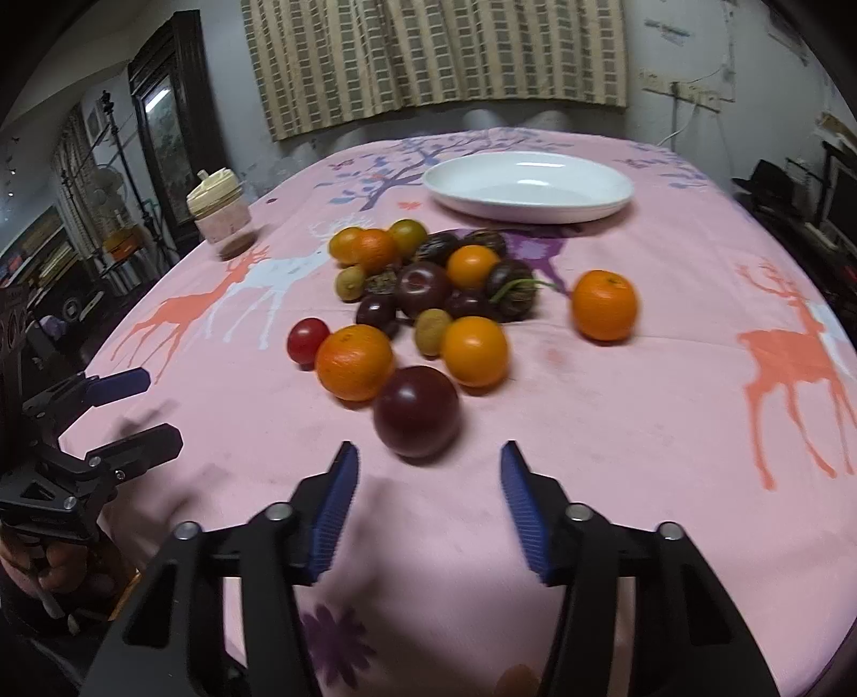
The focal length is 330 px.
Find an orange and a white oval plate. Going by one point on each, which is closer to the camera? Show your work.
Orange: at (355, 361), depth ≈ 16.2 cm
White oval plate: at (513, 187), depth ≈ 37.3 cm
Depths: 16.2 < 37.3
Answer: orange
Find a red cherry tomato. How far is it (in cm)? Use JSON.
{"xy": [308, 335], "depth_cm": 19.4}
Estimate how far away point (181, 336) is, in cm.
27.4
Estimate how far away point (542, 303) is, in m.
0.215
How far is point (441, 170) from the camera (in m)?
0.390
